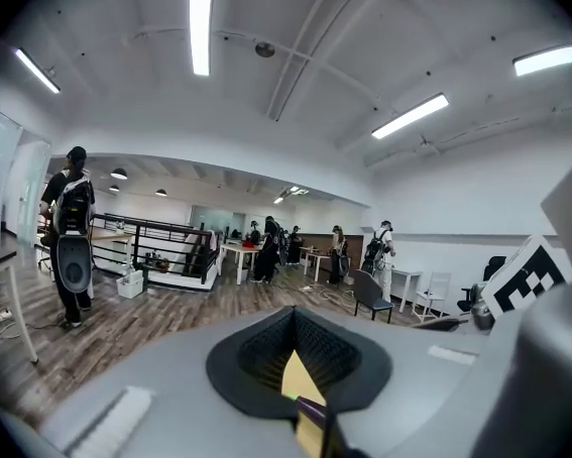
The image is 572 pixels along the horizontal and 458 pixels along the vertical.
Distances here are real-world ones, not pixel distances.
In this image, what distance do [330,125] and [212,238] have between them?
3.28 m

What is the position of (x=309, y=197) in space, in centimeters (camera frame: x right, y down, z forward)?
(94.0, -130.8, 613.5)

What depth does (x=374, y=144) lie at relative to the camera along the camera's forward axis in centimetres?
295.7

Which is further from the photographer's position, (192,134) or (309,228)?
(309,228)

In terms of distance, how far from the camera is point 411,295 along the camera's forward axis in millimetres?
2566

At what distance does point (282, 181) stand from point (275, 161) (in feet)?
1.32

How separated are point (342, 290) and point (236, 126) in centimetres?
428.3

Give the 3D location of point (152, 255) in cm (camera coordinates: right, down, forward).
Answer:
(-263.9, 50.9, 248.7)

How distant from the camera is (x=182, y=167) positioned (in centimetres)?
452.1

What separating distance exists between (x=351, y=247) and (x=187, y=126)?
5178 mm

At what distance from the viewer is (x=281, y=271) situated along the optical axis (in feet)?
15.94

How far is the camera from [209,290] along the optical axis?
233.4 centimetres

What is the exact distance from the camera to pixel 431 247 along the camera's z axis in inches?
92.89

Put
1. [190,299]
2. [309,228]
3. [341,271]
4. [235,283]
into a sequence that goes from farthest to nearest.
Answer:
[309,228] > [341,271] > [235,283] > [190,299]

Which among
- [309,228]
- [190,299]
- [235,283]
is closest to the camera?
[190,299]

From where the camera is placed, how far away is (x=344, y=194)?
336.1cm

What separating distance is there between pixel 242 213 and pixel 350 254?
395.7 cm

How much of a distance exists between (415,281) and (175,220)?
23.573 feet

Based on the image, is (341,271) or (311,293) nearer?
(311,293)

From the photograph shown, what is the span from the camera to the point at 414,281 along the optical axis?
2.56 metres

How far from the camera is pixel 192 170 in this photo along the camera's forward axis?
15.310 ft

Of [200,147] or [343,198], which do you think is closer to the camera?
[200,147]

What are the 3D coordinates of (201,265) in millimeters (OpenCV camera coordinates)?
(-1453, 622, 2412)
